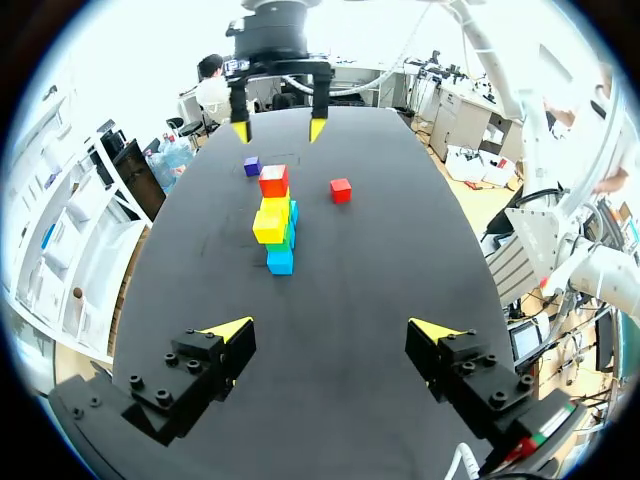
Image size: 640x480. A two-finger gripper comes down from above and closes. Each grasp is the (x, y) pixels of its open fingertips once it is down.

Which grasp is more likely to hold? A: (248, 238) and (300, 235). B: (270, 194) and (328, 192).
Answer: A

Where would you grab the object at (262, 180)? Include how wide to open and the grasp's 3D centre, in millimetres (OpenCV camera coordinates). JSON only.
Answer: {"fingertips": [[250, 202], [299, 198]], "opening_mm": 65, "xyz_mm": [-70, -57, 256]}

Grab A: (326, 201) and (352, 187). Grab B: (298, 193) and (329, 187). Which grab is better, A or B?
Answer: A

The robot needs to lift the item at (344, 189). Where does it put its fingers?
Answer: [[326, 196], [353, 191]]

